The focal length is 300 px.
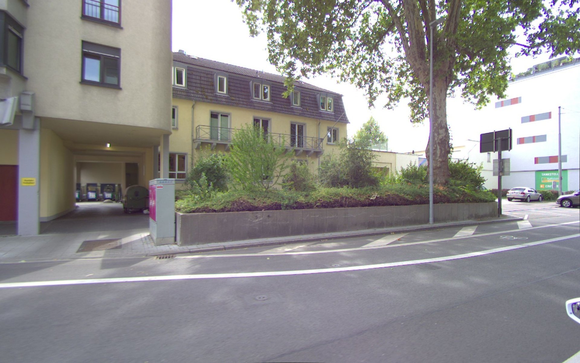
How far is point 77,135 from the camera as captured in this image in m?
13.4

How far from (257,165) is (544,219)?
14608mm

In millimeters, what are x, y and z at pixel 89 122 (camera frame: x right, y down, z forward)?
(-7244, -2109, 10654)

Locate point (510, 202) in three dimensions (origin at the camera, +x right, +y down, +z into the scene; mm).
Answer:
(18852, 1588, 25626)

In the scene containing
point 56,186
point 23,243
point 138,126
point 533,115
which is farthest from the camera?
point 533,115

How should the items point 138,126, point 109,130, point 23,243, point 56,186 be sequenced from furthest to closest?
point 56,186, point 109,130, point 138,126, point 23,243

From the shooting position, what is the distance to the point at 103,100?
10542 mm

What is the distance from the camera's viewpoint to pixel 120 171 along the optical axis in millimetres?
32436

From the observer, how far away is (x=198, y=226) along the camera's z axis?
838 centimetres

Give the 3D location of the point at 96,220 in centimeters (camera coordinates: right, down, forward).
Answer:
(-784, 143, 1191)

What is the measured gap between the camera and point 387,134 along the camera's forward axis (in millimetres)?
48791

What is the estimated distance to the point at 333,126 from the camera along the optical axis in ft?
95.7

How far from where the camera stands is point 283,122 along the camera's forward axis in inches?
1025

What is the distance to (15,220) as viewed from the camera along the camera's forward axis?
1128 centimetres

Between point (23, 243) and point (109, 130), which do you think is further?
point (109, 130)

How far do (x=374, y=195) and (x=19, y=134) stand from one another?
12.5m

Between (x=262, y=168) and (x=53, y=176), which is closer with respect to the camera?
(x=262, y=168)

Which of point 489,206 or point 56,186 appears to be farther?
point 489,206

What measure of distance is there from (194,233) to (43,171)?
7.91 metres

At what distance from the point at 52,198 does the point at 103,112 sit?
4990 mm

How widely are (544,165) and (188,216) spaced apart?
48367 millimetres

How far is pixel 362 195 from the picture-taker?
1200cm

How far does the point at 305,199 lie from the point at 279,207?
1.06 meters
